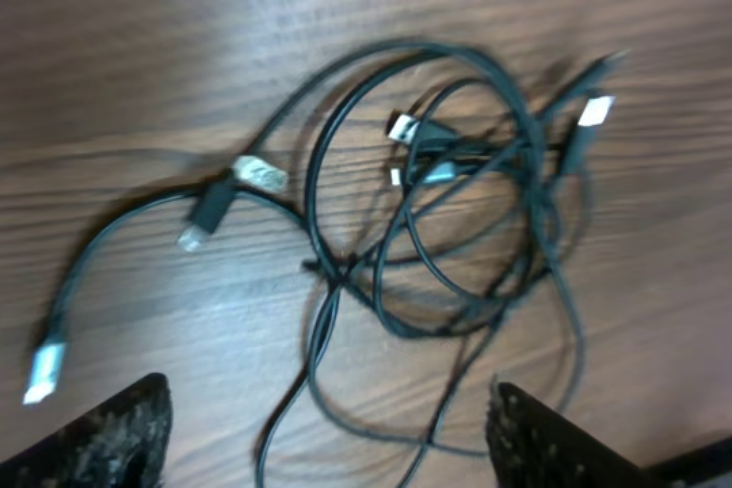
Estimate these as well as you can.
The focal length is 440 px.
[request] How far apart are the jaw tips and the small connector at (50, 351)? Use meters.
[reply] Distance is 0.152 meters.
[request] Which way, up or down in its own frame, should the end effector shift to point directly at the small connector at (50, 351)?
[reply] The gripper should go down.
